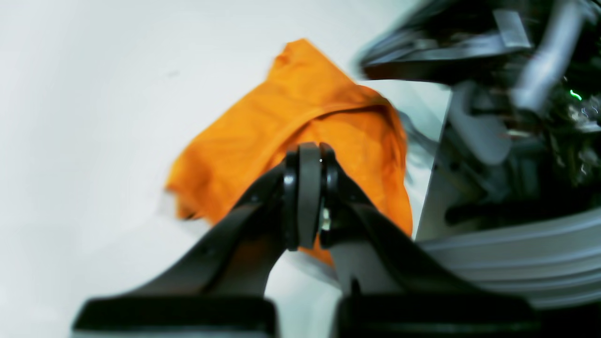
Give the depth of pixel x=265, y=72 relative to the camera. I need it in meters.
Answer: Close to 0.261m.
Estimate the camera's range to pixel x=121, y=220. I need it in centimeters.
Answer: Pixel x=121, y=220 sits about 16.0cm away.
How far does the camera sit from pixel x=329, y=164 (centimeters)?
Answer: Close to 9.8cm.
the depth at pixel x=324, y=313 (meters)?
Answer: Pixel x=324, y=313 sits about 0.211m away.
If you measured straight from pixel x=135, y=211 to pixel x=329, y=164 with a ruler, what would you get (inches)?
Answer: ~5.5in
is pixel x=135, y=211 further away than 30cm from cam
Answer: No
